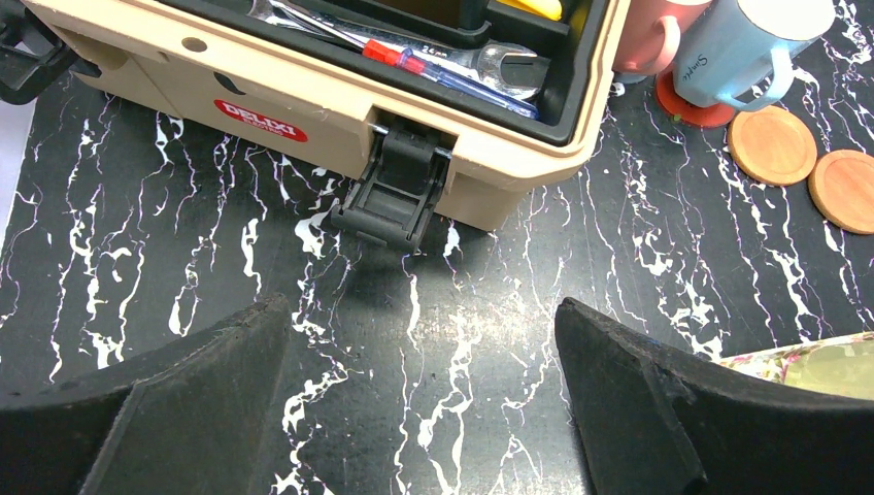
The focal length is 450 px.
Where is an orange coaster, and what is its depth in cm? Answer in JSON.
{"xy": [842, 177], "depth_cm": 44.0}
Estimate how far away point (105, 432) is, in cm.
6.4
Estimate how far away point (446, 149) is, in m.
0.253
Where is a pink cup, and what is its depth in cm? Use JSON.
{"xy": [638, 52], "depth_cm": 40.8}
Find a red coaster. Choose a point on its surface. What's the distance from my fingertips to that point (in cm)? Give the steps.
Where the fingertips would meet: at (422, 305), depth ≈ 14.9 cm
Red coaster: at (708, 118), depth ≈ 45.5 cm
Ahead = object depth - fingertip depth = 45.5 - 14.9 = 30.6 cm
Right of the fingertips ≈ 29.0 cm
Down from the fingertips ≈ -15.6 cm
Total distance = sqrt(ahead^2 + right^2 + down^2) = sqrt(30.6^2 + 29.0^2 + (-15.6)^2) = 45.0 cm
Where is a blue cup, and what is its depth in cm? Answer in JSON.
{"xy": [741, 45], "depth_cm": 36.8}
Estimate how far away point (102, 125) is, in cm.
41.0
